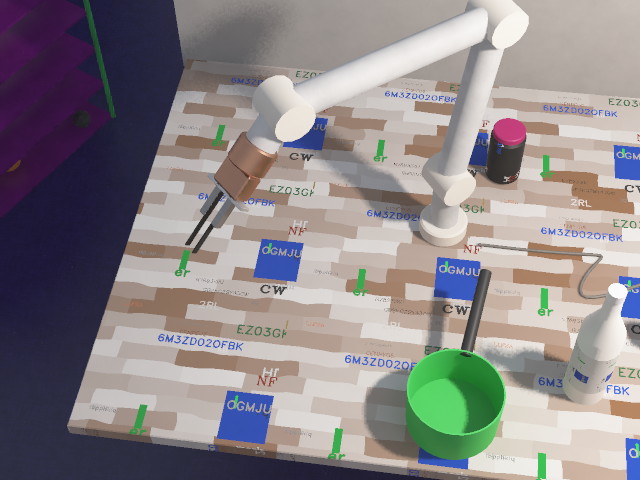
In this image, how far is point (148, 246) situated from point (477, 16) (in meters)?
0.826

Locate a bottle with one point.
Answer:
[596,350]

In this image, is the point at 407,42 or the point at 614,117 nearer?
the point at 407,42

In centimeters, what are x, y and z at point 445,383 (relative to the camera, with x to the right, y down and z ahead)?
(22.9, 26.2, 192.0)

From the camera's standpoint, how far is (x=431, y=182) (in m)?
2.017

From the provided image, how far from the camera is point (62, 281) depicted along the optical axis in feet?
10.009

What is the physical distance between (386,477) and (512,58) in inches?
42.68

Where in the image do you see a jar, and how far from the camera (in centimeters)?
[505, 151], 213.8 centimeters

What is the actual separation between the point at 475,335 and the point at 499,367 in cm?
11.1

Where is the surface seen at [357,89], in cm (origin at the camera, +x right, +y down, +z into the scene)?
(6.0, -24.2, 168.8)

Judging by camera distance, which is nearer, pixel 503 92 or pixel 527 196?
pixel 527 196

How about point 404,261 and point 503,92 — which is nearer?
point 404,261

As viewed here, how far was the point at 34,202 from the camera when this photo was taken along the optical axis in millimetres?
3240

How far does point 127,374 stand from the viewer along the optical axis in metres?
1.947

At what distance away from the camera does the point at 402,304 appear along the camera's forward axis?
6.678 feet

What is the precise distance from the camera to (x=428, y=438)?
1.799m

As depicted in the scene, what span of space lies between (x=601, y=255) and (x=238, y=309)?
72.9 cm

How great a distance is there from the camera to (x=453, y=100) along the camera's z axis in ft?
7.815

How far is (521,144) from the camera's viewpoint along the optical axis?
2.135 m
